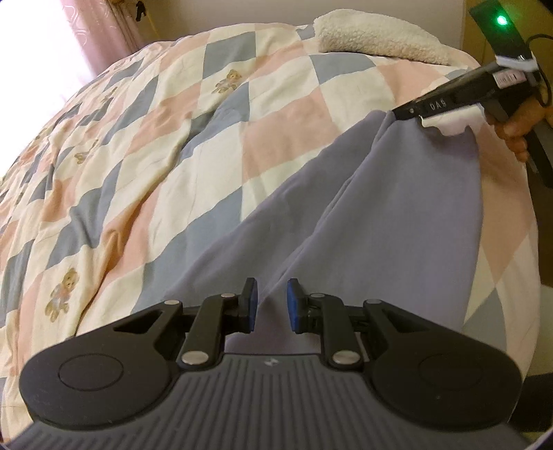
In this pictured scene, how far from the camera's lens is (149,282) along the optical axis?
24.6 centimetres

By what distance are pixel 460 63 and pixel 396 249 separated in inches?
19.81

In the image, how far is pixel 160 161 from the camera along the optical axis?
14.08 inches

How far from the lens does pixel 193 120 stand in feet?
1.341

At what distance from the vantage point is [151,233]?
0.916ft

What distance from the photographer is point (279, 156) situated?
283 millimetres

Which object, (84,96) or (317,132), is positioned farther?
(84,96)

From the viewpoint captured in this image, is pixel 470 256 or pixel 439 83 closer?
pixel 470 256

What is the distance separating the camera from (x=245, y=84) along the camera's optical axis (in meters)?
0.434

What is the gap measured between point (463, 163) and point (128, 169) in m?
0.451

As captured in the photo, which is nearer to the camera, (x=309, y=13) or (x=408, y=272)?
(x=408, y=272)

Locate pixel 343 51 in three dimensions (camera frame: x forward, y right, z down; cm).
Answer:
(47.1, 16.0, -37.8)

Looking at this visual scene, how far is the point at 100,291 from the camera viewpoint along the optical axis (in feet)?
0.841

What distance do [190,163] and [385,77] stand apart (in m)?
0.366

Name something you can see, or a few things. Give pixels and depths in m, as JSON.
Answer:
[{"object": "garment", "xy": [397, 215], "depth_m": 0.195}, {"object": "checked quilt", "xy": [145, 166], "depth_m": 0.360}]

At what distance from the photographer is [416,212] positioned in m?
0.190

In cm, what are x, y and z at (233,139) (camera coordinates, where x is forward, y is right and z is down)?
(32.2, -4.9, -10.7)

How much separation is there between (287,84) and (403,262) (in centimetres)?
35.9
